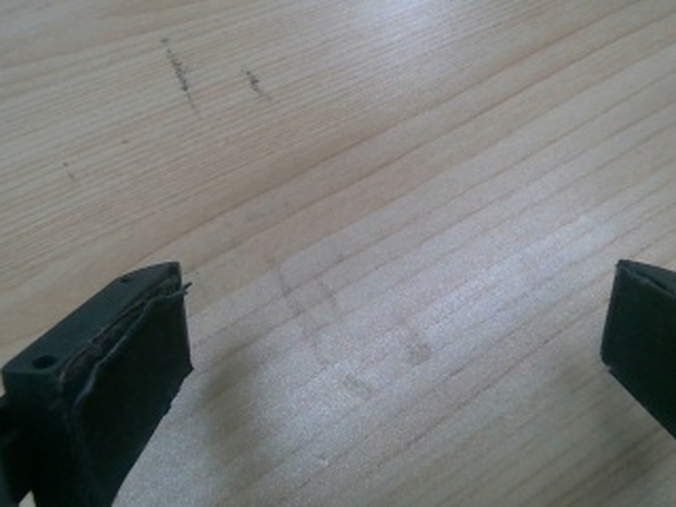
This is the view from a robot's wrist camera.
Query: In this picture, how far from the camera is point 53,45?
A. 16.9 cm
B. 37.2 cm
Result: A. 16.9 cm
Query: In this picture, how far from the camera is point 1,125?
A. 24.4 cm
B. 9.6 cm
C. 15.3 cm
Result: C. 15.3 cm
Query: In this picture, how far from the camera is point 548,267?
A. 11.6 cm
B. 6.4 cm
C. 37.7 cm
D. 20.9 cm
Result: A. 11.6 cm
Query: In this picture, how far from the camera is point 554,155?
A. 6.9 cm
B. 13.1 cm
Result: B. 13.1 cm
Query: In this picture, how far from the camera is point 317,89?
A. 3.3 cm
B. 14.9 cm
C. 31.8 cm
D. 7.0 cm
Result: B. 14.9 cm
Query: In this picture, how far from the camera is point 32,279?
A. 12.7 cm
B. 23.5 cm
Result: A. 12.7 cm
